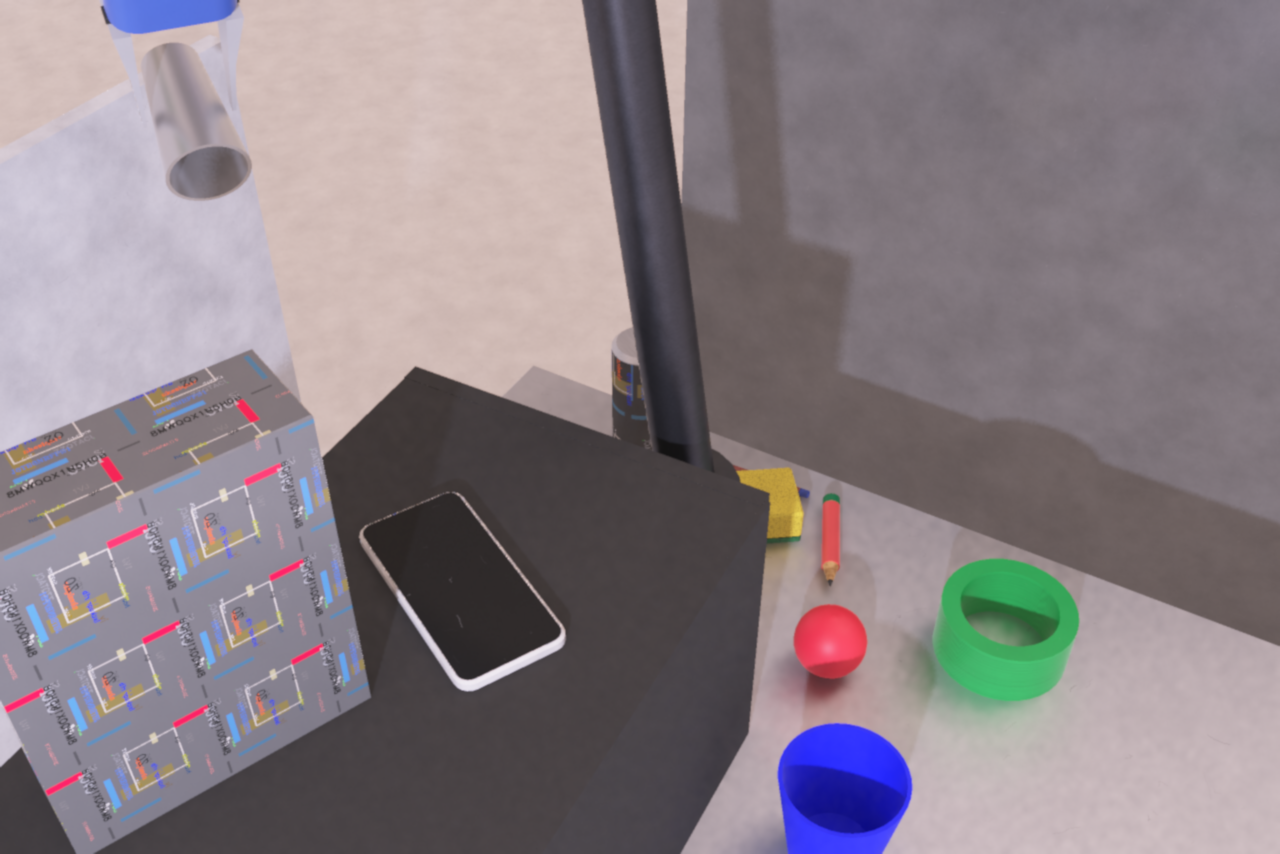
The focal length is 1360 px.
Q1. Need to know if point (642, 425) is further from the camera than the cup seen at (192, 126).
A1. Yes

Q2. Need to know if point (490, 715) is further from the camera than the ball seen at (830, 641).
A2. No

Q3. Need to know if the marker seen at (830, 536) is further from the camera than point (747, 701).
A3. Yes

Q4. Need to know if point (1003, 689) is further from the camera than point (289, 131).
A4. No

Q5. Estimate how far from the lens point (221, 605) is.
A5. 63.7 centimetres

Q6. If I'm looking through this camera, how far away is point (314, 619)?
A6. 68.2 centimetres

